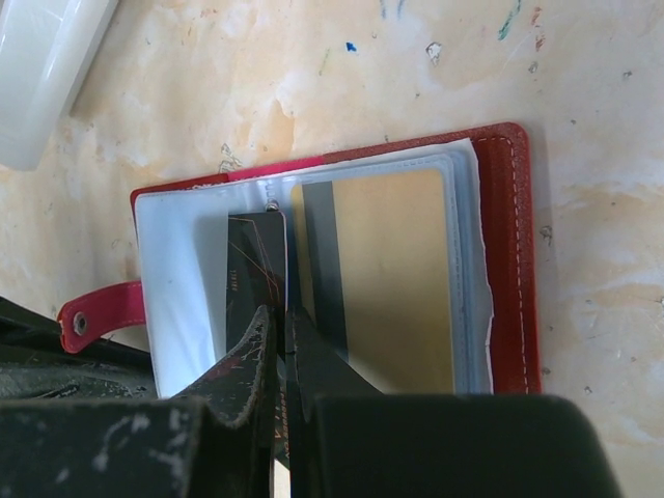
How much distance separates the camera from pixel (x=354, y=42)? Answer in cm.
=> ~13.5 cm.
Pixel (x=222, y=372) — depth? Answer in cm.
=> ~8.8 cm.
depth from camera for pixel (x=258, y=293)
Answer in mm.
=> ~155 mm.
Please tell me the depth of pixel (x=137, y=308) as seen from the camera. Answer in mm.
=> ~199 mm.
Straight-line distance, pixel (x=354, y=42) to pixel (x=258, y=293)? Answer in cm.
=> ~8.6 cm.
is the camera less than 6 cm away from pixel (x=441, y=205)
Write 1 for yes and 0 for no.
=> 0
